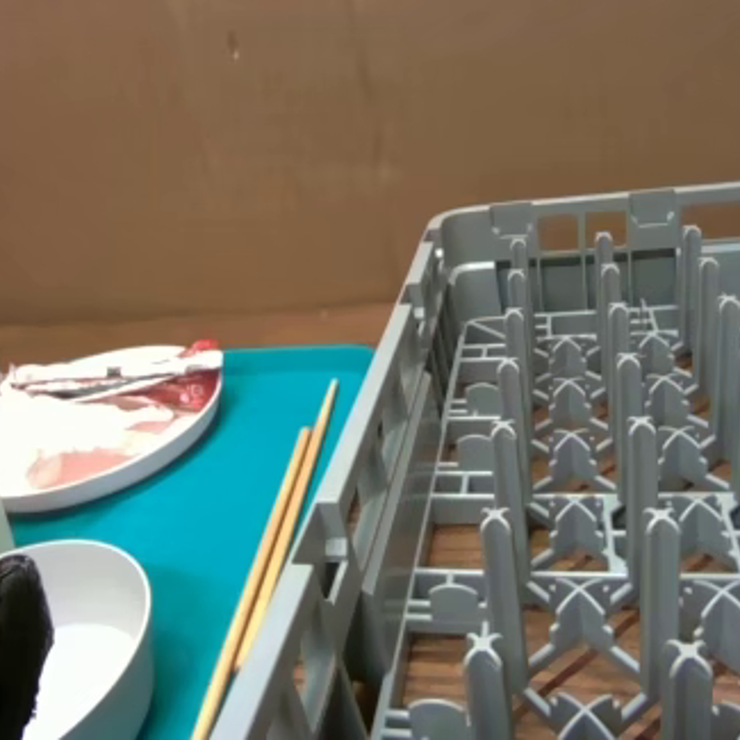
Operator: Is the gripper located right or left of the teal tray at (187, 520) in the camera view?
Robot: Right.
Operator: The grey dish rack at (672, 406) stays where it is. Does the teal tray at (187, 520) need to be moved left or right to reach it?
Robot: Right.
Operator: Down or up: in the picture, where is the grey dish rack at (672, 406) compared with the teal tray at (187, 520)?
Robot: Up.
